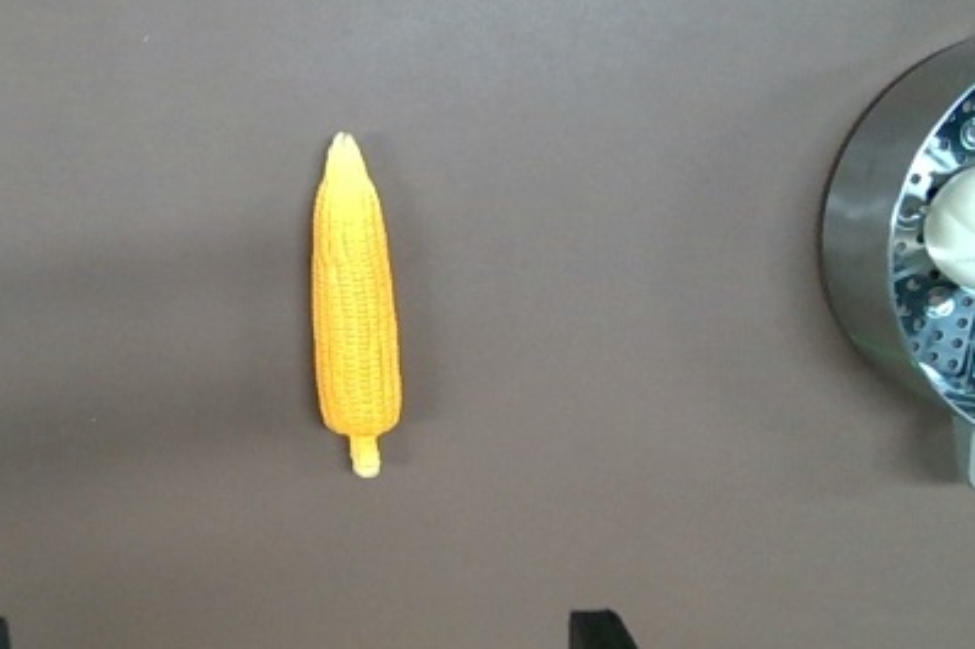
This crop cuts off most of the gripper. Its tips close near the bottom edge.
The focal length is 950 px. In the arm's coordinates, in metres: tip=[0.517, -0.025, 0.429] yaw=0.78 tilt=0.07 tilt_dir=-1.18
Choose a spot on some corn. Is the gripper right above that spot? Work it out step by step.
Corn: at (356, 304)
Spot straight below the gripper: (348, 263)
Error right in the picture ≈ 0.005 m
Error up in the picture ≈ -0.023 m
Picture right, in the arm's axes = (cos(yaw), sin(yaw)) = (cos(0.78), sin(0.78)) = (0.711, 0.703)
Picture up, in the arm's axes = (-sin(yaw), cos(yaw)) = (-0.703, 0.711)
Move = error right · picture right + error up · picture up = 0.005 · (0.711, 0.703) + (-0.023) · (-0.703, 0.711) = (0.020, -0.013) m
Goal = tip + move = (0.517, -0.025) + (0.020, -0.013) = (0.537, -0.038) m
Length of the move = √(0.020² + (-0.013)²) = 0.024 m
Lined up (within 0.02 m)? 0.024 ≥ 0.02, so no
